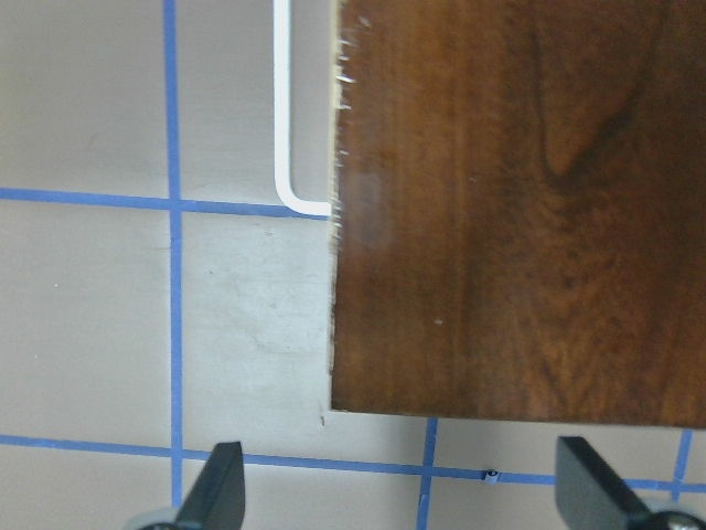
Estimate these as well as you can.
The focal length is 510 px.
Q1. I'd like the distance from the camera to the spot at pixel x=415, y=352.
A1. Its depth is about 245mm.

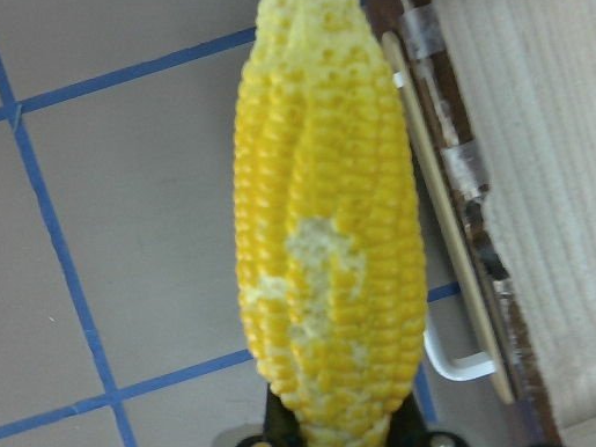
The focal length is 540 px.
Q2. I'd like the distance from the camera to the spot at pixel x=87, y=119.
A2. Its depth is about 411mm.

